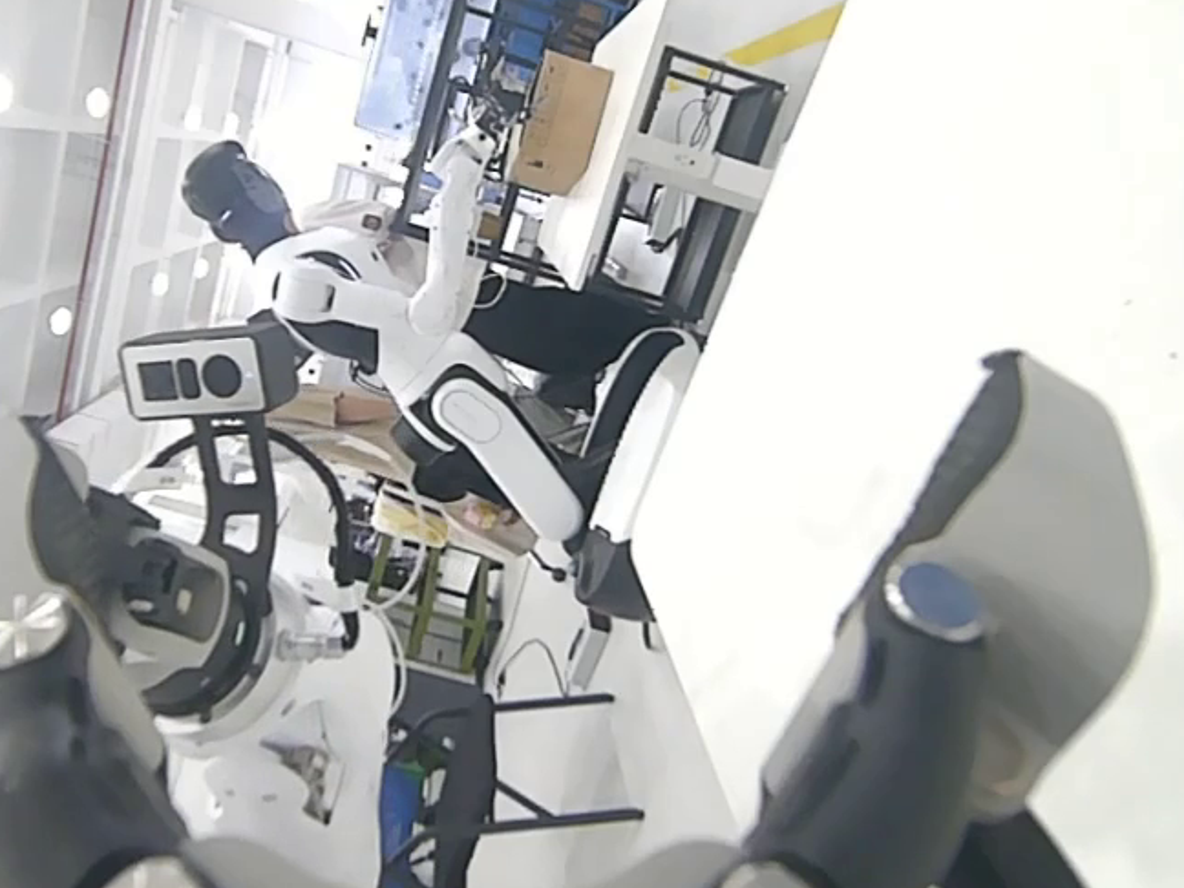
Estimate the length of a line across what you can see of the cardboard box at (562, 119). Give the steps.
Physical span: about 29.1 cm
Edge pixels: (541, 192), (580, 61)
Apparent span = sqrt((580 - 541)^2 + (192 - 61)^2) = 137 px
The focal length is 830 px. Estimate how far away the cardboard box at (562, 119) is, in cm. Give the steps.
Depth = focal length * physical span / apparent span = 830 * 29.1 / 137 = 176.3 cm
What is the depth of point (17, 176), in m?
5.279
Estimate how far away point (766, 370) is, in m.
0.528
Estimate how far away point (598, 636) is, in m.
2.935
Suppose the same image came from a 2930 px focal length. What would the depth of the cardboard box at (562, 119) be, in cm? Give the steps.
Depth = focal length * physical span / apparent span = 2930 * 29.1 / 137 = 622.4 cm
